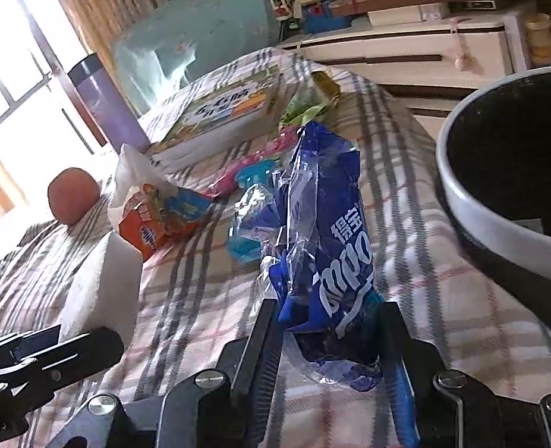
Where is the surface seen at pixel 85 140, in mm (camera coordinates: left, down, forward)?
(1989, -838, 3364)

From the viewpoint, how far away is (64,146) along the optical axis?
333.7 centimetres

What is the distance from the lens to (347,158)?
0.145m

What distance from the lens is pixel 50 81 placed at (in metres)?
3.056

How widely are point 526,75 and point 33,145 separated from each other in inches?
159.28

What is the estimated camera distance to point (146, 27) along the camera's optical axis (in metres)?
1.934

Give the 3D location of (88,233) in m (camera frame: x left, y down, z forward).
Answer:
(0.252, 0.014, 0.446)

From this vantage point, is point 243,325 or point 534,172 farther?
point 534,172

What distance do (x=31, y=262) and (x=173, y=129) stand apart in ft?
1.019

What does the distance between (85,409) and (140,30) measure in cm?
239.8

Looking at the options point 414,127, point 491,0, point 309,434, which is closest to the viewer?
point 309,434

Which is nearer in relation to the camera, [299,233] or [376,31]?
[299,233]

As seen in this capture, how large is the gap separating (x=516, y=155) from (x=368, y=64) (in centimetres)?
125.9

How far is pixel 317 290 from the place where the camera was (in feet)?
0.341

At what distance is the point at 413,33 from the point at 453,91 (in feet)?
0.832

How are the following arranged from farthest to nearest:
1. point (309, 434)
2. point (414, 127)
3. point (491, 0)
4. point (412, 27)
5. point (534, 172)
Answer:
point (412, 27) → point (491, 0) → point (414, 127) → point (534, 172) → point (309, 434)

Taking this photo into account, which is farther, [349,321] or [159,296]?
[159,296]

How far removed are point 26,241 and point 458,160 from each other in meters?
0.717

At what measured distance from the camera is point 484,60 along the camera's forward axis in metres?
0.938

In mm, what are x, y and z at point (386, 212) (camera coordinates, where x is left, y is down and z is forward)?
(-67, -7, 217)

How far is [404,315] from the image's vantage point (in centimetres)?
15.6

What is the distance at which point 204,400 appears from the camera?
74mm

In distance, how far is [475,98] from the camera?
222 millimetres
